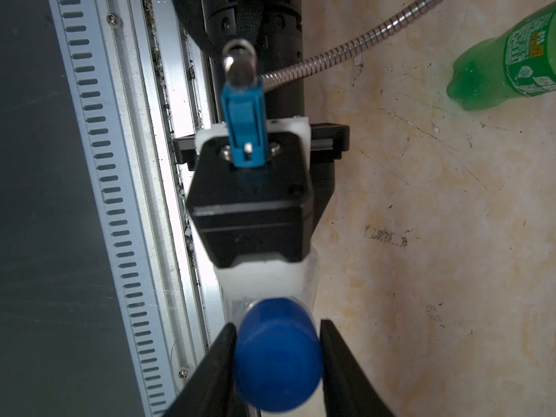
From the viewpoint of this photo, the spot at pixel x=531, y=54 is 17 centimeters away.
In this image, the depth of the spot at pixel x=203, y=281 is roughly 27 centimeters.
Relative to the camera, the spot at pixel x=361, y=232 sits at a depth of 28 centimeters.
